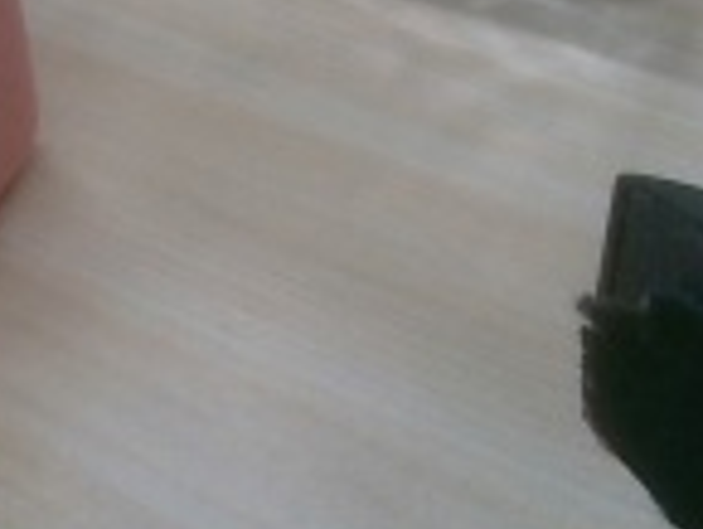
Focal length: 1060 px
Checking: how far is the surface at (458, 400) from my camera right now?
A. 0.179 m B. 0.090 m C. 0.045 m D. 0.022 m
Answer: A. 0.179 m
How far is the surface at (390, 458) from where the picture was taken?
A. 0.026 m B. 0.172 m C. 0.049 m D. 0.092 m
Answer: B. 0.172 m
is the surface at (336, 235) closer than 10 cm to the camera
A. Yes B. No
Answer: B. No
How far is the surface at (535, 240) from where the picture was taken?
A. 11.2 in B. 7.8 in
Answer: B. 7.8 in
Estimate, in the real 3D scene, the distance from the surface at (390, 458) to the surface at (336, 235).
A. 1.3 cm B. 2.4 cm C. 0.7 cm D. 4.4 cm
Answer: D. 4.4 cm
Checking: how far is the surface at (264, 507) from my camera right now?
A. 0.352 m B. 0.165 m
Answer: B. 0.165 m
